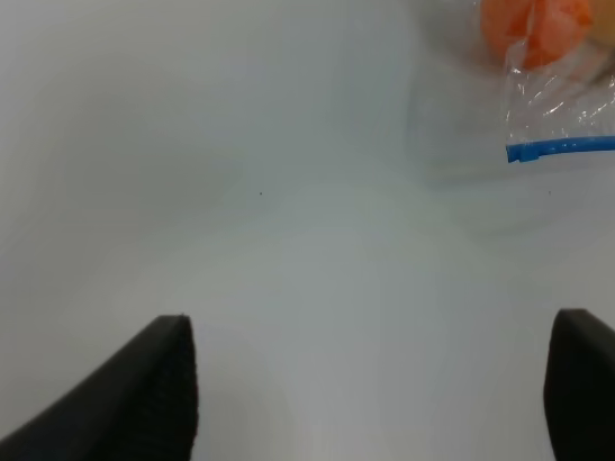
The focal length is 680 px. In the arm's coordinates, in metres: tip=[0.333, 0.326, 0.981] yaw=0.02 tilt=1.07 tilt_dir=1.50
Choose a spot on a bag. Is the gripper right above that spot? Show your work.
Bag: at (607, 91)
Going straight down, the gripper lands: below the picture
Error right in the picture ≈ 0.213 m
Error up in the picture ≈ 0.310 m
Picture right, in the arm's axes = (cos(yaw), sin(yaw)) = (cos(0.02), sin(0.02)) = (1.000, 0.020)
Picture up, in the arm's axes = (-sin(yaw), cos(yaw)) = (-0.020, 1.000)
Move = error right * picture right + error up * picture up = 0.213 * (1.000, 0.020) + 0.310 * (-0.020, 1.000) = (0.207, 0.314) m
Target = tip + move = (0.333, 0.326) + (0.207, 0.314) = (0.540, 0.640) m
Length of the move = sqrt(0.207^2 + 0.314^2) = 0.376 m
Lined up (within 0.02 m)? 0.376 >= 0.02, so no
